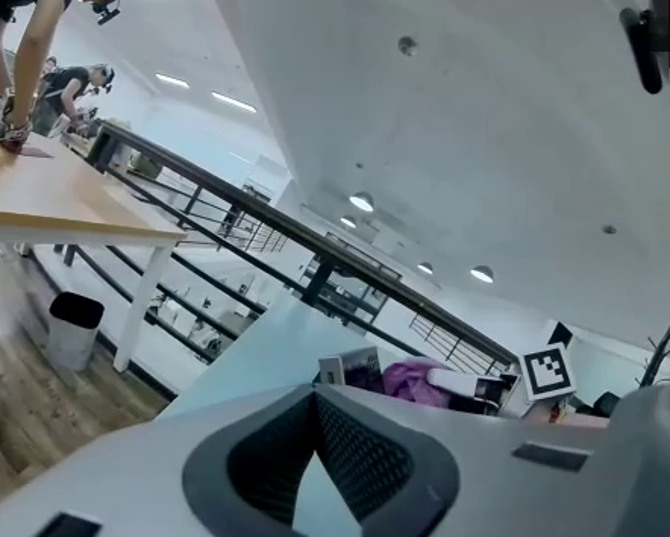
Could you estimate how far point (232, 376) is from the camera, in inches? Approximately 11.4 in.
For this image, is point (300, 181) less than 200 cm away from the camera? No.
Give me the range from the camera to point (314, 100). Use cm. Close to 281.4 cm.
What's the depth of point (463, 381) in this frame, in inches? That's 10.8 in.
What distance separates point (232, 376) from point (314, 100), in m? Roughly 3.576 m in a straight line.
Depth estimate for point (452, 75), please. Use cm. 203.1 cm, roughly.
